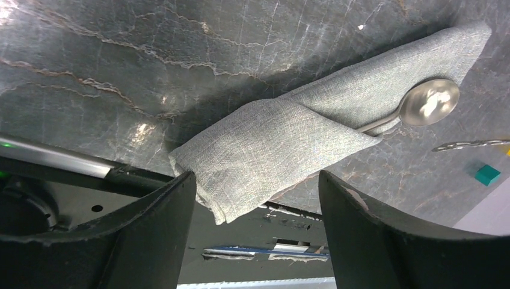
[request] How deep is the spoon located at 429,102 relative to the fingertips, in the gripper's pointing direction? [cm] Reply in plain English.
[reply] Looking down the gripper's axis, the fingertips are behind the spoon located at 429,102 by 9.4 centimeters.
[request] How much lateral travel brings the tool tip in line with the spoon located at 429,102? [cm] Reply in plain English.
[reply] Seen from the wrist camera, the spoon located at 429,102 is offset from the fingertips by 15.4 centimeters right.
